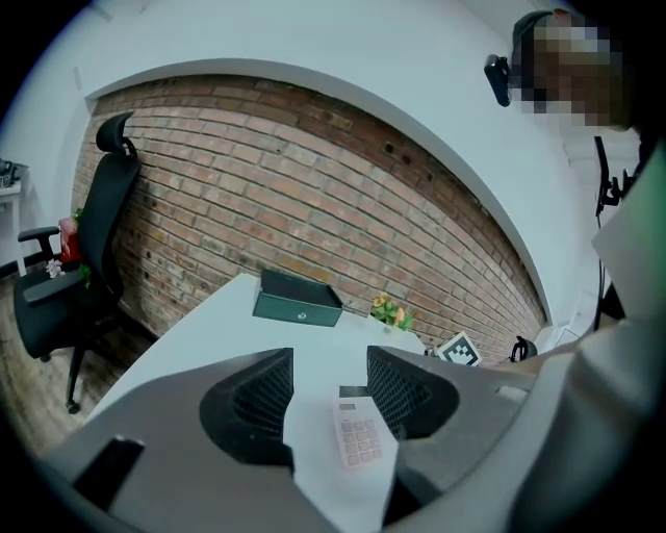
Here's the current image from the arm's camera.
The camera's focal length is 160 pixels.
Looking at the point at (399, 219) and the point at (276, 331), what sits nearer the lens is the point at (276, 331).
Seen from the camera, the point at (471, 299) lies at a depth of 716 mm.
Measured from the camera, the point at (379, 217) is 552 mm away.
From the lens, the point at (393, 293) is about 643 mm away.
